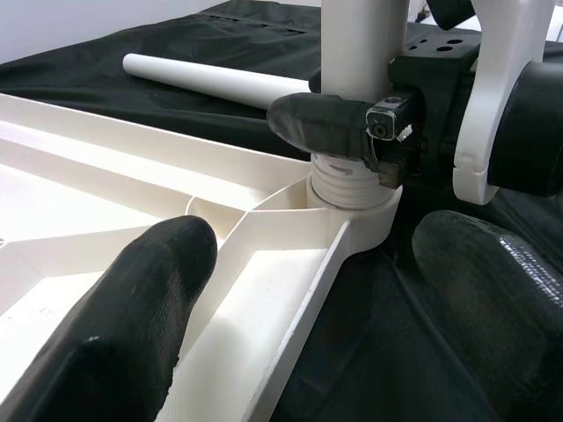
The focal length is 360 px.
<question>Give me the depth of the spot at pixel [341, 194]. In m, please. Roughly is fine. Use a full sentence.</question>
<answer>Measured from the camera, the spot at pixel [341, 194] is 0.19 m away.</answer>
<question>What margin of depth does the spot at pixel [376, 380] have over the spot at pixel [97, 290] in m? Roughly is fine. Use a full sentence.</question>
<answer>From the camera, the spot at pixel [376, 380] is more distant than the spot at pixel [97, 290] by 0.10 m.</answer>
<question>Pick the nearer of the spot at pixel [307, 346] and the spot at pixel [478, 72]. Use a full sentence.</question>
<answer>Weighing the spot at pixel [307, 346] against the spot at pixel [478, 72] for camera distance, the nearer is the spot at pixel [478, 72].</answer>
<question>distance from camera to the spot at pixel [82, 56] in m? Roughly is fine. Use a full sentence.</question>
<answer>By my estimate, the spot at pixel [82, 56] is 0.50 m from the camera.</answer>
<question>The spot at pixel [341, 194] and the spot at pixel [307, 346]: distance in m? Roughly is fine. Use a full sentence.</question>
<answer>A string stretched from the spot at pixel [341, 194] to the spot at pixel [307, 346] would measure 0.08 m.</answer>
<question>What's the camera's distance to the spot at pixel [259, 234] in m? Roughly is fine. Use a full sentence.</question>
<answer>The camera's distance to the spot at pixel [259, 234] comes out to 0.20 m.</answer>
